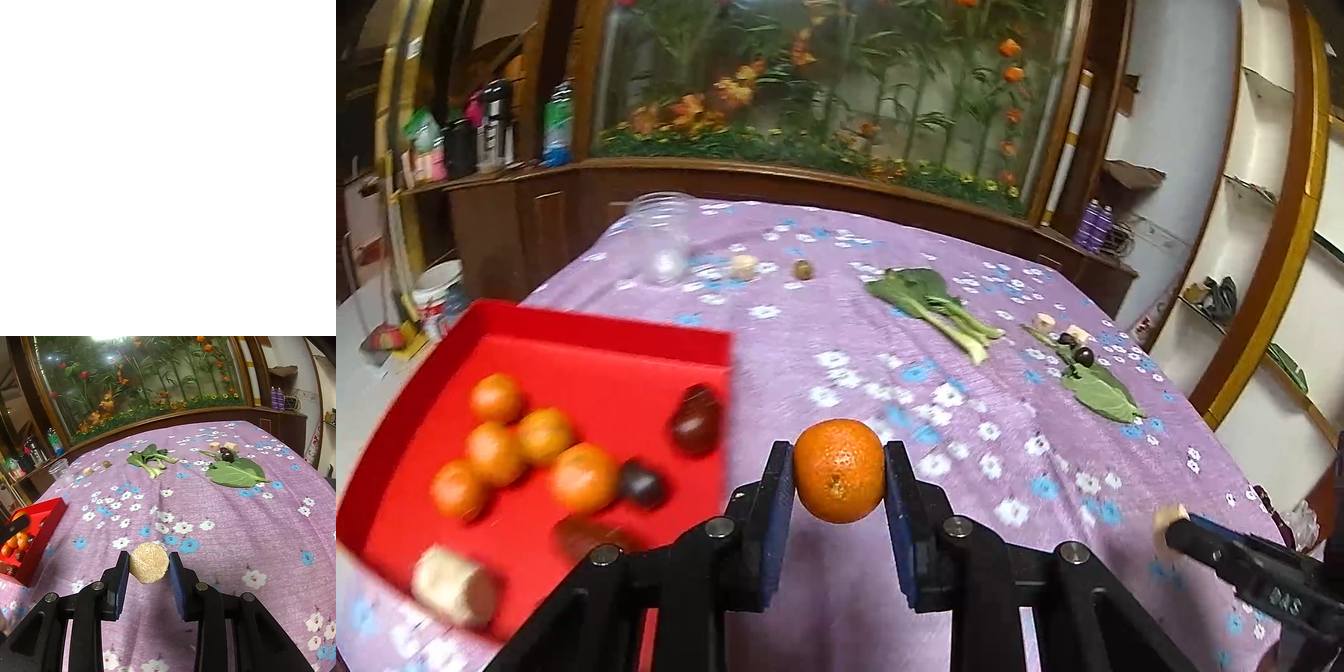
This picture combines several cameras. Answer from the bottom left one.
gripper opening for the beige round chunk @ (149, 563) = 3.2 centimeters.
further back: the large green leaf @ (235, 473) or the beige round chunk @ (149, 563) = The large green leaf.
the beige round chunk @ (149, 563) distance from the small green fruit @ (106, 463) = 44.8 centimeters.
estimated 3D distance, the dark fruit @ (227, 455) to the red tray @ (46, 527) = 42.7 centimeters.
